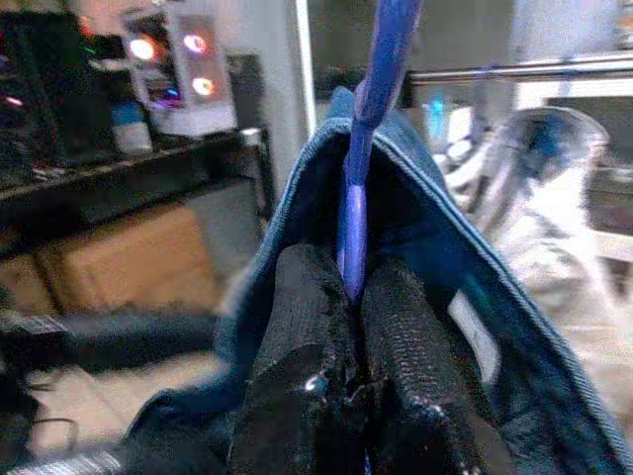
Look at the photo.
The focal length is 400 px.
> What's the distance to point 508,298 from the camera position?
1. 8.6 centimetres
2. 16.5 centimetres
1
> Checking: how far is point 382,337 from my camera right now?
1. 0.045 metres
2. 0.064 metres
2
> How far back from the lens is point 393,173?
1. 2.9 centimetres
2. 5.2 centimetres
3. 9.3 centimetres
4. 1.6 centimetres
3
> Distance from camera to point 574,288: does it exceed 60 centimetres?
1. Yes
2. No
2
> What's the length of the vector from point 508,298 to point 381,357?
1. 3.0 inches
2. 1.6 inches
2
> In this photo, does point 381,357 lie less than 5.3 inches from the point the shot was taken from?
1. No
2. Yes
2
